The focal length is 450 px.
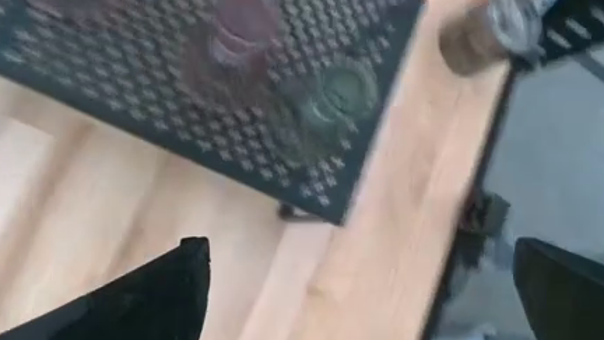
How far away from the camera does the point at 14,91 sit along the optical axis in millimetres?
415

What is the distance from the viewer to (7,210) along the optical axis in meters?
0.401

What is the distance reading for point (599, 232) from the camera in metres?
1.716

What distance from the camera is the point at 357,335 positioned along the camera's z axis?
0.487m

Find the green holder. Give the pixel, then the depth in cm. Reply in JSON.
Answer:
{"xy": [337, 93], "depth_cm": 26.3}

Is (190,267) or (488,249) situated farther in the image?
(488,249)

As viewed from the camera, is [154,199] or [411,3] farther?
[154,199]

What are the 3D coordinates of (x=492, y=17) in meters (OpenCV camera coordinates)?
(0.211, -0.168, 0.491)

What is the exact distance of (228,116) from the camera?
13.07 inches

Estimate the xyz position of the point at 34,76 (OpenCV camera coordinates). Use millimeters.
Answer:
(-170, -59, 297)

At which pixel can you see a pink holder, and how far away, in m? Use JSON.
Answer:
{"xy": [242, 30], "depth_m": 0.255}

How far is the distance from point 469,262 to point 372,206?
0.440ft

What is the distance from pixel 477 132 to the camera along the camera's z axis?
0.570 meters

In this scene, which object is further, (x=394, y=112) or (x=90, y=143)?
(x=394, y=112)

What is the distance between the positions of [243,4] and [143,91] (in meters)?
0.104

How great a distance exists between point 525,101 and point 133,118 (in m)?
1.702

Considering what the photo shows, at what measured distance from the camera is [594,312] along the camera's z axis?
0.076 metres

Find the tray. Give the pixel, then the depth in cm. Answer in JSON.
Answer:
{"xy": [127, 67], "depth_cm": 31.5}

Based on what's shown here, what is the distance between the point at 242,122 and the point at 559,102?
179.2 cm

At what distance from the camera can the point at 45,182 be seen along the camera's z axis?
0.412 m
